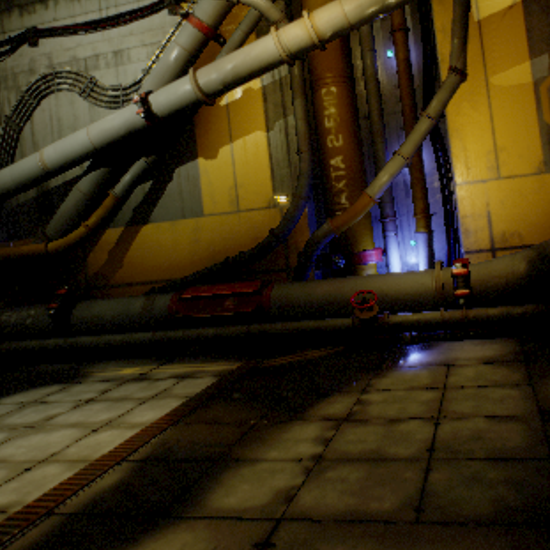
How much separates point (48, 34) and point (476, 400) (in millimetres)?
10052

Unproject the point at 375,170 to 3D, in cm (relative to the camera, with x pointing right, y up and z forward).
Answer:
(166, 173, 889)

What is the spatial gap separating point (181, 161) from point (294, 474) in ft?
23.6

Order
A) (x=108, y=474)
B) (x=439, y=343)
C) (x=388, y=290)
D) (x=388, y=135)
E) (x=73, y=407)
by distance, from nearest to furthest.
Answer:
1. (x=108, y=474)
2. (x=73, y=407)
3. (x=439, y=343)
4. (x=388, y=290)
5. (x=388, y=135)

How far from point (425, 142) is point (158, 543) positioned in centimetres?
733

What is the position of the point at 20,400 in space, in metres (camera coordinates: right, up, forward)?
(-2.82, -1.33, 6.98)

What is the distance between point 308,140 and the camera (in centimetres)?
891

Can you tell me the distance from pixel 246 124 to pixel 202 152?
0.95 metres

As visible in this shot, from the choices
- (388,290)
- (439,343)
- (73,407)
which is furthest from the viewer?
(388,290)

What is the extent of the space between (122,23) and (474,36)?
6.28 m

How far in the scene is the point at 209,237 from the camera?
32.7 feet

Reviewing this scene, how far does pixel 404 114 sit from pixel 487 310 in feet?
11.4

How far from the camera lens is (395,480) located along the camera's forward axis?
3566 mm

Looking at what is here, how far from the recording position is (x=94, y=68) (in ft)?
34.2

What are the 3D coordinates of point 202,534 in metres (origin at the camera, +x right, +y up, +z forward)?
(-0.36, -1.35, 3.32)

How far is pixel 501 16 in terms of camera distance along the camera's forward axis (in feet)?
25.7

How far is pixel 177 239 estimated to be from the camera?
10.2 metres

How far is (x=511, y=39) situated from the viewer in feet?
25.7

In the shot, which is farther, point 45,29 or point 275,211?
point 45,29

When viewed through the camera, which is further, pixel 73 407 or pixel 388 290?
pixel 388 290

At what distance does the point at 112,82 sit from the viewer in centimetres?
1031

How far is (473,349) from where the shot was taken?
6351mm
